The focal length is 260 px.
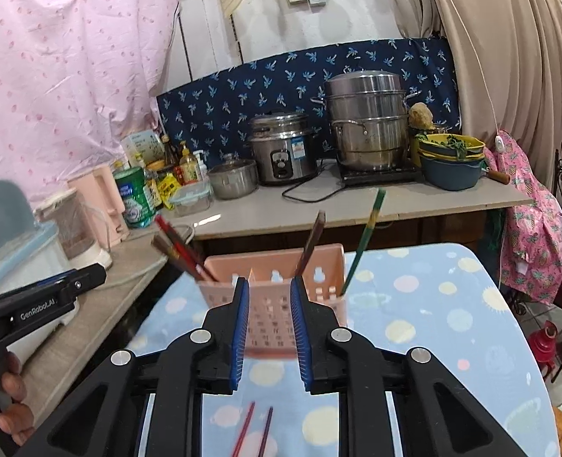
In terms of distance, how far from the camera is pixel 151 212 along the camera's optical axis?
34.17 inches

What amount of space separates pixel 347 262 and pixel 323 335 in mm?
467

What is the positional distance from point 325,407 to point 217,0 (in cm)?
157.1

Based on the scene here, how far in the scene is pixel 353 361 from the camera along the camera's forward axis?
0.066 metres

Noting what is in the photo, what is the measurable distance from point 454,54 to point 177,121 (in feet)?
4.421

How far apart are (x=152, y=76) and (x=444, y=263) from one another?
1360mm

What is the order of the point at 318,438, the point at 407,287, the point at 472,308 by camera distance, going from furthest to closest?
the point at 407,287
the point at 472,308
the point at 318,438

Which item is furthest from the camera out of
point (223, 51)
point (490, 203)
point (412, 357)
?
point (223, 51)

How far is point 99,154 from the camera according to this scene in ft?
2.592

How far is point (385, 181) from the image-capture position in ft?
2.670

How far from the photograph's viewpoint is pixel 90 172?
1.952 ft

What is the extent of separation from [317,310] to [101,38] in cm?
125.6

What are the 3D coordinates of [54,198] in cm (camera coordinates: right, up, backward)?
(-55.0, 6.9, -46.0)

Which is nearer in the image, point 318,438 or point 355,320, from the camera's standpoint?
point 318,438

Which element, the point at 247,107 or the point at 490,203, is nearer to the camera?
the point at 490,203

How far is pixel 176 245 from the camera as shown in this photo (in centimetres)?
28.8

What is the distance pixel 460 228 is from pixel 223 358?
899 millimetres

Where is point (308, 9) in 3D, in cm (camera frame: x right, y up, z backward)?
(14.8, 104.2, -92.8)

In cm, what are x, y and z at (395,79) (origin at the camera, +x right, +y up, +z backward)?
(36.2, 45.9, -66.8)

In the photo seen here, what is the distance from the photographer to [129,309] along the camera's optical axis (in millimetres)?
503

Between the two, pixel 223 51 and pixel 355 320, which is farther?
pixel 223 51

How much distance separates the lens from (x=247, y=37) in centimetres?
102.8

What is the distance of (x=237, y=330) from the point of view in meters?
0.085
